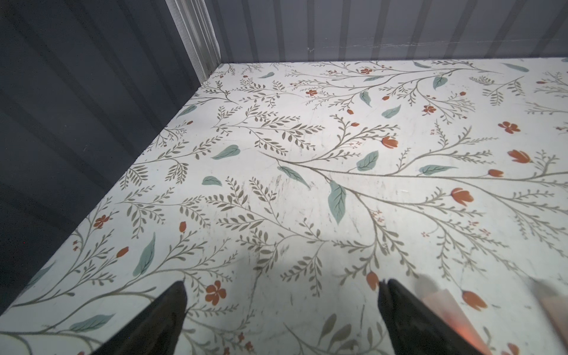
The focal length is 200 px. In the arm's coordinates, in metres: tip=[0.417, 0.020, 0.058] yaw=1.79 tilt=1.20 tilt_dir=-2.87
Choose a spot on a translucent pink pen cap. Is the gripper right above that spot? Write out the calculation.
Translucent pink pen cap: at (443, 303)
Where the gripper would land: (291, 312)
Error right in the picture ≈ 0.091 m
Error up in the picture ≈ 0.001 m
Picture right, in the arm's axes = (cos(yaw), sin(yaw)) = (cos(1.79), sin(1.79)) = (-0.217, 0.976)
Picture up, in the arm's axes = (-sin(yaw), cos(yaw)) = (-0.976, -0.217)
Move = error right · picture right + error up · picture up = 0.091 · (-0.217, 0.976) + 0.001 · (-0.976, -0.217) = (-0.021, 0.089) m
New position = tip + move = (0.417, 0.020) + (-0.021, 0.089) = (0.396, 0.109) m
Length of the move = √((-0.021)² + 0.089²) = 0.091 m
Lined up (within 0.02 m)? 0.091 ≥ 0.02, so no
